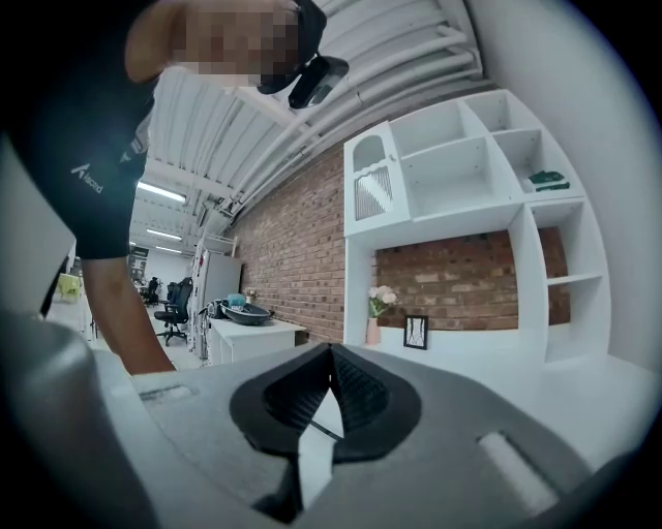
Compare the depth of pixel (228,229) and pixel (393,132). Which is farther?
Pixel (228,229)

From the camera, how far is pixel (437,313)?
68.2 cm

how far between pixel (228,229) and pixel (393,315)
430.8 cm

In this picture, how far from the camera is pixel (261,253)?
204.1 cm

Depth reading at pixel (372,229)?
64.6 cm

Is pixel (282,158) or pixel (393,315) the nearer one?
Pixel (393,315)

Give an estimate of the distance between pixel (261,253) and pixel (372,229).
180.7 cm

